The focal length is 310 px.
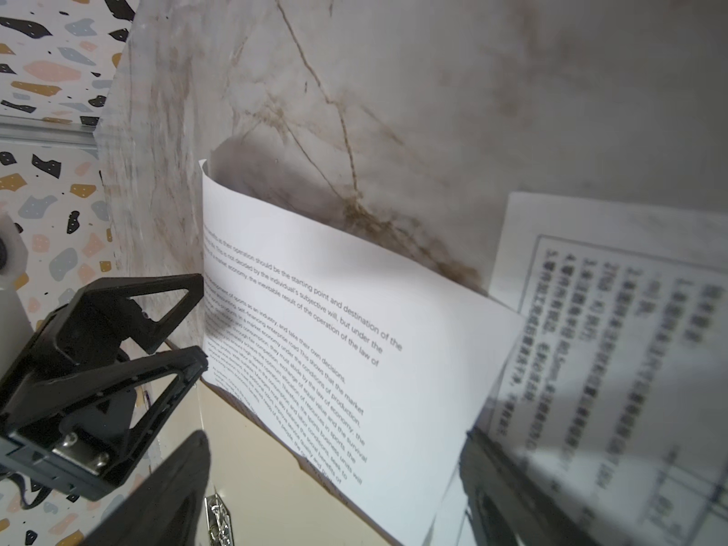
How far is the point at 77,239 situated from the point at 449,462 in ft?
2.480

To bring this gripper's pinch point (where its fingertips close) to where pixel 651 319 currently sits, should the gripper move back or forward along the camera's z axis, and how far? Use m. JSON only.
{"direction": "back", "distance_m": 0.026}

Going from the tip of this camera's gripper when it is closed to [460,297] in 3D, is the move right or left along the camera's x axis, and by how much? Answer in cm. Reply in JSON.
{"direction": "right", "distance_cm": 3.8}

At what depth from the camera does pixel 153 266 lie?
1.142 ft

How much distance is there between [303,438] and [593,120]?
0.169 metres

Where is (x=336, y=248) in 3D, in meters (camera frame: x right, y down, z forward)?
(-0.012, -0.009, 0.123)

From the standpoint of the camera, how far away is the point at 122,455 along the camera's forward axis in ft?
0.508

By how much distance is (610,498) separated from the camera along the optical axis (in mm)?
77

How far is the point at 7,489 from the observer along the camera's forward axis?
1.638 feet

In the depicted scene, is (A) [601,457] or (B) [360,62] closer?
(A) [601,457]

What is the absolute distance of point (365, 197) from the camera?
0.374 ft

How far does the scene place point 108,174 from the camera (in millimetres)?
478

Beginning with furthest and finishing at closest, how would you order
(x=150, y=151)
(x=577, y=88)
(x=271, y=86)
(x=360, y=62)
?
(x=150, y=151)
(x=271, y=86)
(x=360, y=62)
(x=577, y=88)

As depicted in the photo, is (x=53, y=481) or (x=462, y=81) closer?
(x=462, y=81)

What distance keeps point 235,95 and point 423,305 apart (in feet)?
0.501

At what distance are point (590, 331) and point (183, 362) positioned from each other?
6.97 inches

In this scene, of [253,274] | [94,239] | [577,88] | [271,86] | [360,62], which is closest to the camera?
[577,88]

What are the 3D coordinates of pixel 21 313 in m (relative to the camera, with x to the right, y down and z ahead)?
(-0.207, 0.023, 0.167)

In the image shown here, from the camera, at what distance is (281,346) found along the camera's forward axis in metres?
0.163

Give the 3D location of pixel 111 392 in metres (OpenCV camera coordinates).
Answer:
(-0.127, 0.056, 0.143)

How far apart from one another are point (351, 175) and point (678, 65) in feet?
0.273

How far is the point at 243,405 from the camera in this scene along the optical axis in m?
0.212

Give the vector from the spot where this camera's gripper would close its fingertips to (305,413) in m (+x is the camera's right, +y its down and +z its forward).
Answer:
(-0.022, 0.019, 0.065)

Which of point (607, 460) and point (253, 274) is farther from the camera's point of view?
point (253, 274)

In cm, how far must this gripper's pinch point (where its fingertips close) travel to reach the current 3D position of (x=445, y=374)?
4.1

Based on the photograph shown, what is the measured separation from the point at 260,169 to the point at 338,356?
0.100 metres

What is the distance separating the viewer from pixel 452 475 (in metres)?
0.105
